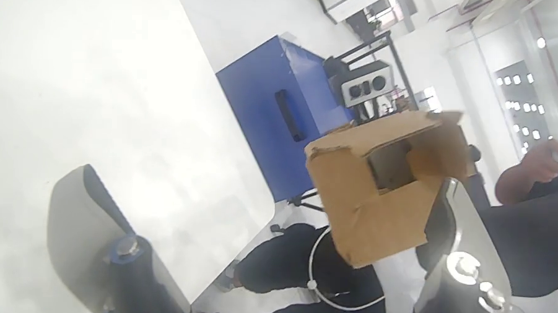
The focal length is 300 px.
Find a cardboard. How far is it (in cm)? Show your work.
Location: (427, 146)
Edges: (324, 207), (468, 155)
Span in the image = √((468 - 324)² + (207 - 155)²) = 153 px
True span ≈ 8.6 cm
Distance from the camera = focal length · true span / span in the image = 300 · 8.6 / 153 = 16.9 cm
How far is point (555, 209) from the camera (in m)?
0.679
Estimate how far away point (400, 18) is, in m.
6.907
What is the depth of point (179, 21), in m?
0.662
